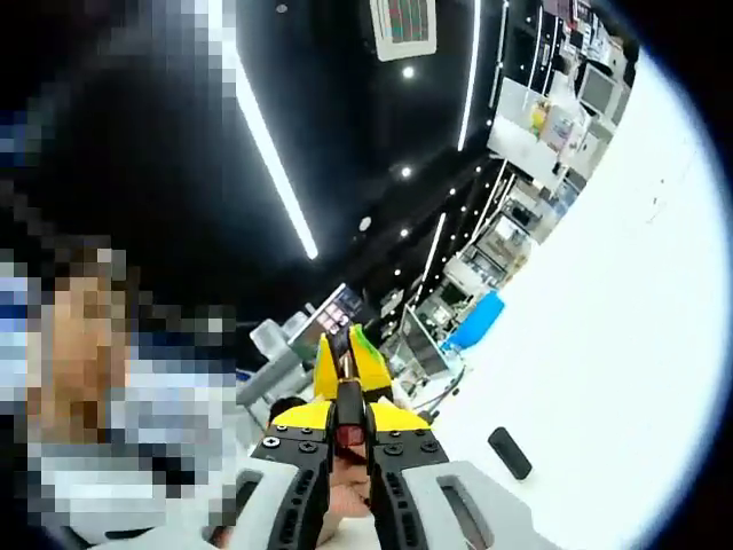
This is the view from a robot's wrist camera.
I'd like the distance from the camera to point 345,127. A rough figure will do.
Point 345,127 is at a depth of 224 cm.

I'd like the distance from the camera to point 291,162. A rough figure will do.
Point 291,162 is at a depth of 221 cm.

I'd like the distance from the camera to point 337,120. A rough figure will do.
Point 337,120 is at a depth of 212 cm.

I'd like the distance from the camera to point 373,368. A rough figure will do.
Point 373,368 is at a depth of 14 cm.

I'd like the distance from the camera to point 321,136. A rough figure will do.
Point 321,136 is at a depth of 217 cm.

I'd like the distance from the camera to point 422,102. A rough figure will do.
Point 422,102 is at a depth of 247 cm.

